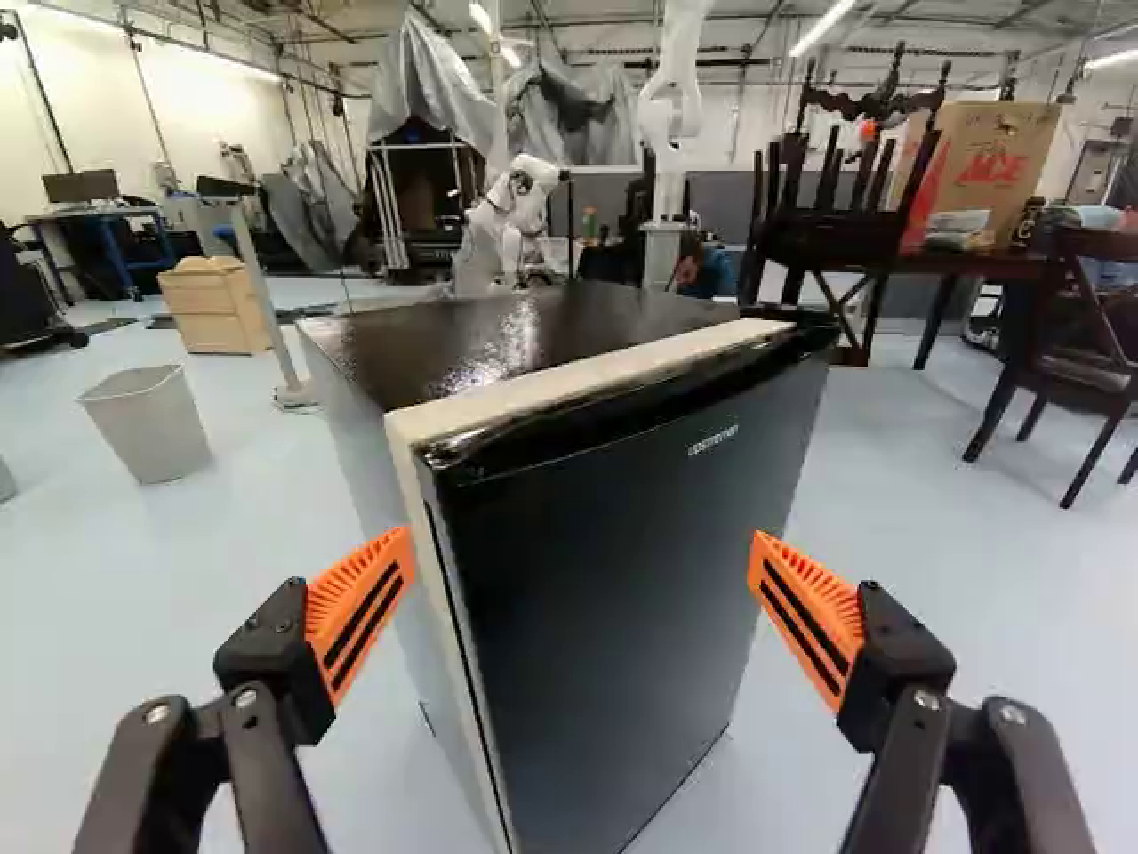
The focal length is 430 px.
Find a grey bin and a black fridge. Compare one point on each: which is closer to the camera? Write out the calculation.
Grey bin: at (139, 408), depth ≈ 145.9 cm
Black fridge: at (582, 445), depth ≈ 27.6 cm
Compare the depths: 27.6 < 145.9
Closer: black fridge
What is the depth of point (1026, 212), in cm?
191.6
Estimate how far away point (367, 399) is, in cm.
29.3
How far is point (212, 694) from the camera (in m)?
0.896
